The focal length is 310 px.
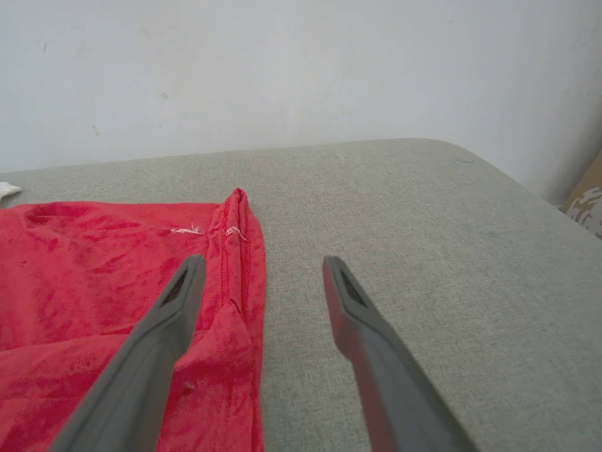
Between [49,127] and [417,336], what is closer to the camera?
[417,336]

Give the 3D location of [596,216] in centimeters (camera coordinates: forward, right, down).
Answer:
(72.0, 63.8, -2.0)

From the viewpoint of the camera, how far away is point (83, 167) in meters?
0.36

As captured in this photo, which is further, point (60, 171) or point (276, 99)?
point (276, 99)

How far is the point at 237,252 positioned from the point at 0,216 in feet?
0.69

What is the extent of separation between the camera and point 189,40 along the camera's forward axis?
0.43 m

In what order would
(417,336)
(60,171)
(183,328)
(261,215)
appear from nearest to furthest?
(183,328), (417,336), (261,215), (60,171)

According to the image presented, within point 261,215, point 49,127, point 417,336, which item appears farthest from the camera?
point 49,127

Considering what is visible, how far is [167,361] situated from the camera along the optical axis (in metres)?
0.07

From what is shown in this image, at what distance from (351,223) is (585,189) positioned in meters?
0.75

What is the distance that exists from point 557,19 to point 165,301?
75.5 centimetres

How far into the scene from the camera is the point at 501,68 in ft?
1.90

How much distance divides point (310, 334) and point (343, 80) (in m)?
0.46

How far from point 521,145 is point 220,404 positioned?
788 millimetres

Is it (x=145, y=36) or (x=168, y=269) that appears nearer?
(x=168, y=269)

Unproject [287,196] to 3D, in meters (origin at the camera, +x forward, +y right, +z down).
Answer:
(0.312, -0.014, -0.029)

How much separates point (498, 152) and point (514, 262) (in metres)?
0.53

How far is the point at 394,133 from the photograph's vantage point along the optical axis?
0.61m

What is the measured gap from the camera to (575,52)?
590mm

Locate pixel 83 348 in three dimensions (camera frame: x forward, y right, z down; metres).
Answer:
(0.151, -0.115, 0.065)

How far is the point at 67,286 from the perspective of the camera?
0.638ft

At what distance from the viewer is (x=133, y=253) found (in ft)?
0.75

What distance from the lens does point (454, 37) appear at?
527mm
